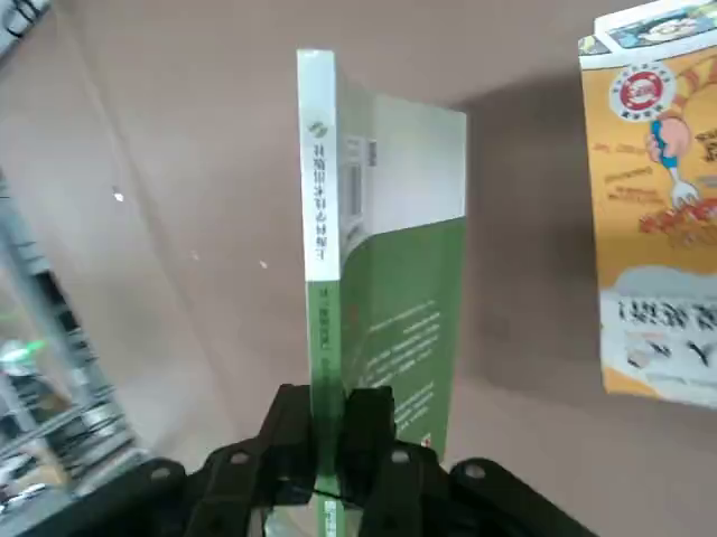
> The spot at <645, 205> or the spot at <177, 73>, farther from camera? Answer in a sentence.
Ranking the spot at <645, 205> and the spot at <177, 73> by depth, the farther comes out as the spot at <177, 73>.
> Let me know the depth of the spot at <323, 198>. Answer in a sentence.
The camera's distance to the spot at <323, 198> comes out to 10.6cm.
> Which one is closer up, the spot at <1, 224> or the spot at <481, 206>? Answer in a sentence.
Between the spot at <481, 206> and the spot at <1, 224>, the nearer to the camera turns out to be the spot at <481, 206>.
> farther from camera: the spot at <262, 352> than the spot at <521, 213>? Yes or no?
yes
